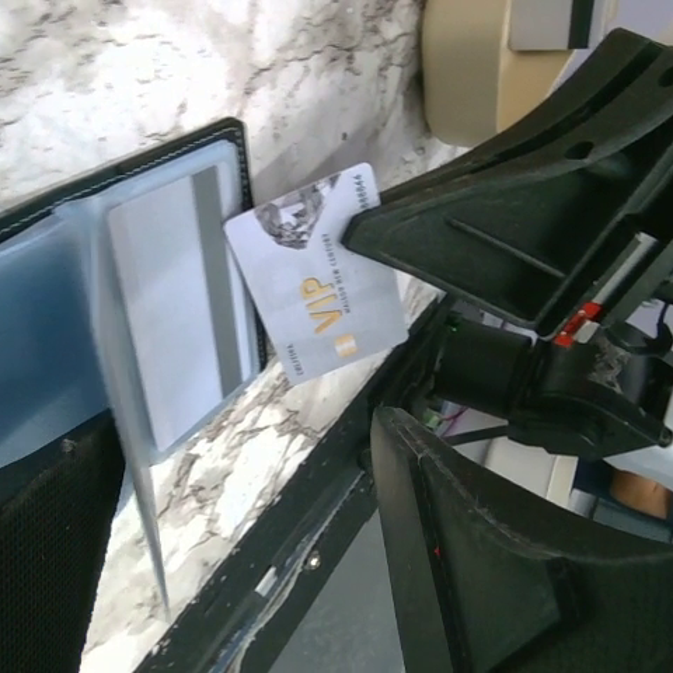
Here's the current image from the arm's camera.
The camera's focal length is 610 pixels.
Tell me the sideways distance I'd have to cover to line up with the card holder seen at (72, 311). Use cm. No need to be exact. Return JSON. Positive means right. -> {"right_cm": -5}
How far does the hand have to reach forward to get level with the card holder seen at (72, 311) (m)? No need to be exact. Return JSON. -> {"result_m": 0.03}
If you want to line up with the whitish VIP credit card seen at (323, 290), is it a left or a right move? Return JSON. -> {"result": "right"}
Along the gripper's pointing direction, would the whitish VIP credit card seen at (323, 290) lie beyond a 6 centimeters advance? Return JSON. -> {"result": true}
